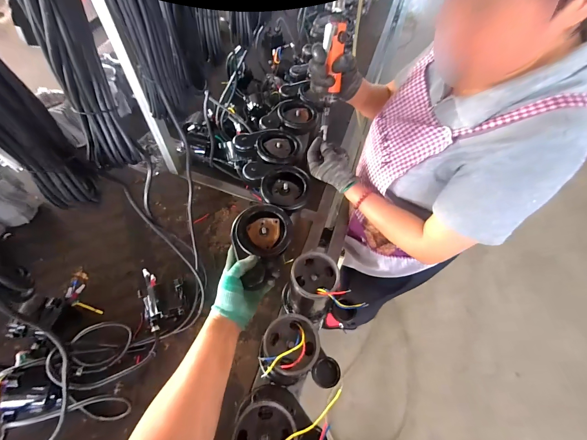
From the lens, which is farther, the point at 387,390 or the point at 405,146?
the point at 387,390

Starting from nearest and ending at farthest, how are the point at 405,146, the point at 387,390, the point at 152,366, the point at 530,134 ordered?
the point at 530,134 → the point at 405,146 → the point at 152,366 → the point at 387,390

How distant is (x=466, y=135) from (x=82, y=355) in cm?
80.8

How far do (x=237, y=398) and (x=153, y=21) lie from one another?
0.65 meters

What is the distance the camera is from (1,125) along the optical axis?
24.3cm

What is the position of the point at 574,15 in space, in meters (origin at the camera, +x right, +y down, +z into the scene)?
(0.316, -0.230, 0.296)

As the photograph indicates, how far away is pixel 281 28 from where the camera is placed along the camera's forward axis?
3.933 ft

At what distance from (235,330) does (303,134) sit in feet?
1.77

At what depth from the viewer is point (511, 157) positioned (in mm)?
373

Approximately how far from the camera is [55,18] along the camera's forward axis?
0.25m

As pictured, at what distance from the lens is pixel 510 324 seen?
4.551ft

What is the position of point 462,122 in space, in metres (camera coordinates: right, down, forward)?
(0.272, -0.156, 0.424)

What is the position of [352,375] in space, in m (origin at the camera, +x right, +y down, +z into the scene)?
(0.290, 0.765, 1.294)

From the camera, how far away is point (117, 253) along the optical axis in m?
0.69

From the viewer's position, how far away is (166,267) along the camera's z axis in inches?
26.22

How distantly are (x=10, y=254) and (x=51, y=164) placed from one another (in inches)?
24.14

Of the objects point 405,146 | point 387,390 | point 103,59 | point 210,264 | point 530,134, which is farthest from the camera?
point 387,390

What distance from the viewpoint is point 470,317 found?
146.2cm

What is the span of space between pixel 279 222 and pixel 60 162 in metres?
0.35

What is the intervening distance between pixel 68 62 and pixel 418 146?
20.10 inches

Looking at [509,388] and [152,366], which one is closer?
[152,366]

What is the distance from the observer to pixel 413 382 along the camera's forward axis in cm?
121.6

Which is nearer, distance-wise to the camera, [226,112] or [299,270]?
[299,270]
